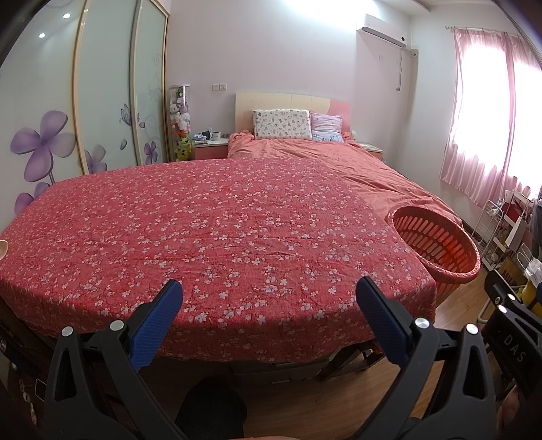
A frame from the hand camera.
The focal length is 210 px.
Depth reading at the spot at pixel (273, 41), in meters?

Depth: 1.87 m.

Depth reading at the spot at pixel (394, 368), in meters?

Depth: 0.69 m.

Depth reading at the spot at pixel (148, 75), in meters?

Depth: 1.46 m.

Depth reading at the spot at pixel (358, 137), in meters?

Depth: 2.71 m.

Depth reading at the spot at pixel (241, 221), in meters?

Depth: 0.36 m.

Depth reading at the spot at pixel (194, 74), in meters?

Depth: 1.96 m.

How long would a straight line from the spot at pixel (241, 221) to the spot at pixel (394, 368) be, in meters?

approx 1.03 m

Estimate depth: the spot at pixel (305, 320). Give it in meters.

About 0.21 m from the camera.

